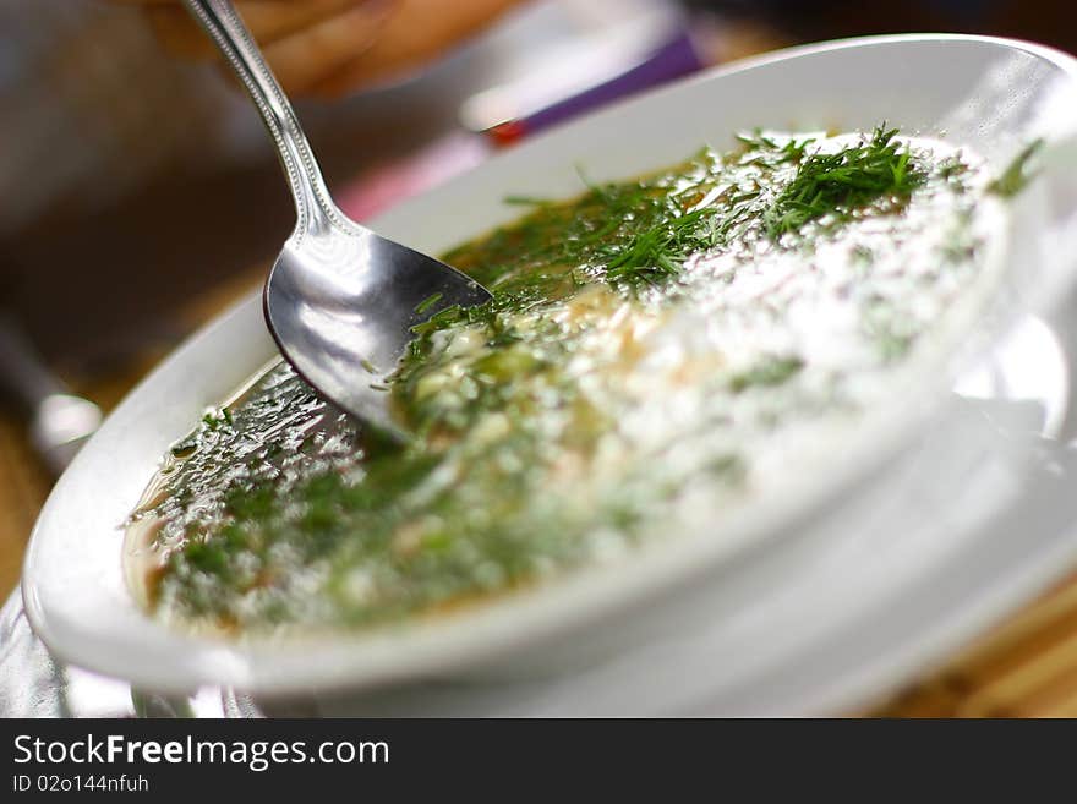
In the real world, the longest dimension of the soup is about 16.5 cm.
